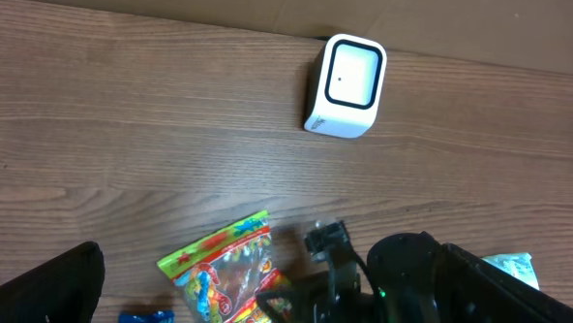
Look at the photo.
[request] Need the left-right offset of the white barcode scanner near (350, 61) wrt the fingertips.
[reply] 11.4 cm right.
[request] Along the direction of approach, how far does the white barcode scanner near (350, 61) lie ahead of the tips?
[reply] Around 35.5 cm forward.
